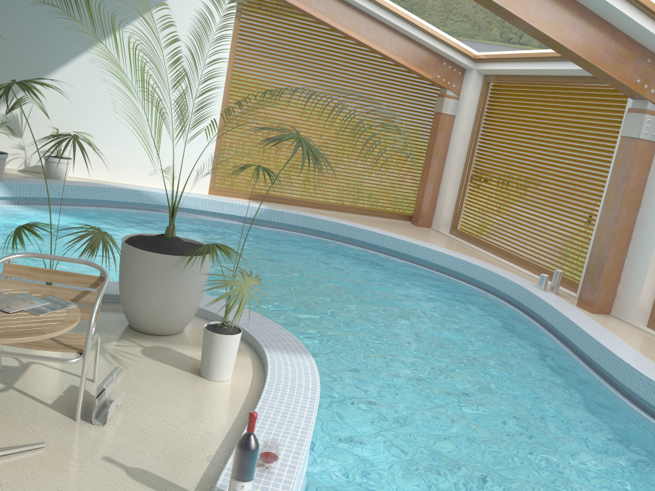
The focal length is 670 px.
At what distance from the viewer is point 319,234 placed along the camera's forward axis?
1126cm

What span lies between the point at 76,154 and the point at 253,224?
3.07 meters

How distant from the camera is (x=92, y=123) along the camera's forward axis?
10.8 m

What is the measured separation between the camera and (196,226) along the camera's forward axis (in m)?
10.3

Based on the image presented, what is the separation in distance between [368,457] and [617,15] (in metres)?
5.49

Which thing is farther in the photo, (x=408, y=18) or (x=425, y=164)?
(x=425, y=164)

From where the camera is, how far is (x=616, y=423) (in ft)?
18.1

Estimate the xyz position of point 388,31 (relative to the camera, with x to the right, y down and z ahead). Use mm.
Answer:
(1070, -3762, 11667)

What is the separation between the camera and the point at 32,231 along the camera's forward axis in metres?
4.51

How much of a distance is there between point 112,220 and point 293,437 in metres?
6.78

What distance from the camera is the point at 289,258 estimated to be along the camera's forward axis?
30.5ft

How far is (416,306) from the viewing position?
8029 millimetres

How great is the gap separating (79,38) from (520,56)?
22.8 ft

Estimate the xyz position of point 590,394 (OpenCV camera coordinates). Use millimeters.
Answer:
(2428, 1377, 6099)

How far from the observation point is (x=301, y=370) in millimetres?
4526

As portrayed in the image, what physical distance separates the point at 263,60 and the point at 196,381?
8718 millimetres

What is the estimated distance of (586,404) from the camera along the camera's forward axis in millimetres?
5832

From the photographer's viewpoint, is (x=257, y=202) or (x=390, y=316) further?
(x=257, y=202)

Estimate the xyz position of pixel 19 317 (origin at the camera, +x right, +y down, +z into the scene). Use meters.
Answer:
(-1.32, 0.31, 2.87)

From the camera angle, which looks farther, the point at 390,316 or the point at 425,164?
the point at 425,164

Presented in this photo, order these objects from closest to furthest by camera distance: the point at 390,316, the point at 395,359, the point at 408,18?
the point at 395,359, the point at 390,316, the point at 408,18

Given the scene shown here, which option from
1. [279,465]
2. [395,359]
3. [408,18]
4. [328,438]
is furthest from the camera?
[408,18]

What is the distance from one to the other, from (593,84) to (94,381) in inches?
318
